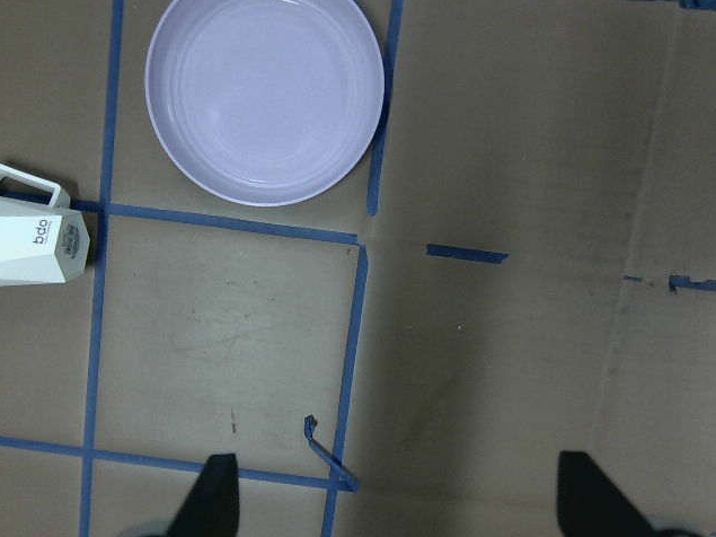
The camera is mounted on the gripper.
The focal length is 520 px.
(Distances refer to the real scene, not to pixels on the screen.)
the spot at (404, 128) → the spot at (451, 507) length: 36.4cm
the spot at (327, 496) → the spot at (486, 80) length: 41.6cm
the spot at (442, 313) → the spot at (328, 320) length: 10.6cm
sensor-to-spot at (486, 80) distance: 45.2cm
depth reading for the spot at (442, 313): 48.2cm
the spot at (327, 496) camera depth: 51.1cm
